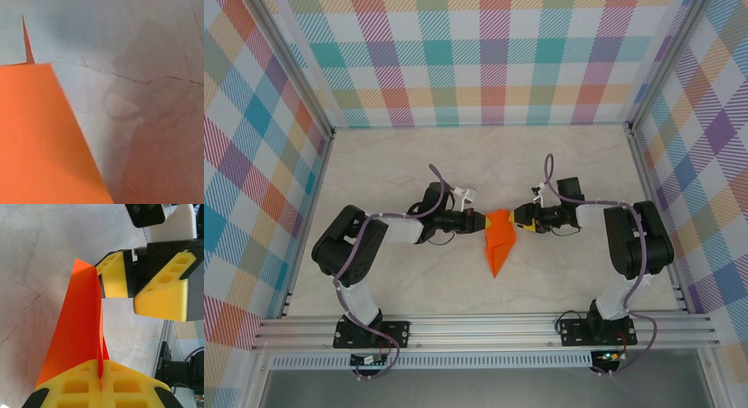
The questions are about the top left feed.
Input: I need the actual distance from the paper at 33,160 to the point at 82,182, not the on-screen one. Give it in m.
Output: approx. 0.021 m
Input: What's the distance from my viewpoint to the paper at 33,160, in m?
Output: approx. 0.117 m
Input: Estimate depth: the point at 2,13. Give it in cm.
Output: approx. 36.3 cm
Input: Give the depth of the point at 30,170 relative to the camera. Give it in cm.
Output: approx. 12.2 cm
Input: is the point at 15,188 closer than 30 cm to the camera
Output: yes
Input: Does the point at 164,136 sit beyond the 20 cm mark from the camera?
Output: no
